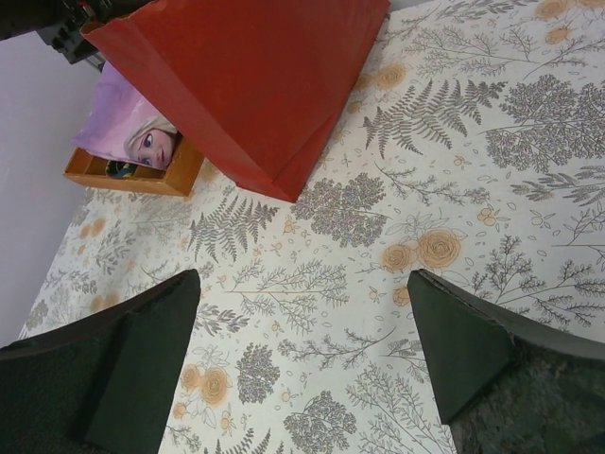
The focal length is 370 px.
### Please verify whether the lens is less than 50 cm from point (x=492, y=45). Yes or no?
yes

### how far away is point (x=276, y=52) from point (x=492, y=45)
24.1 cm

### How far is point (x=514, y=356) from where the picture was taken?
7.4 cm

### I'm checking: point (x=249, y=270) further than 90 cm from the camera? Yes or no?
no

### I'd like to know which is nearer the camera: point (x=11, y=204) or point (x=276, y=52).
point (x=276, y=52)

### How far is point (x=229, y=435) from where the picture was taken?
38.8 cm

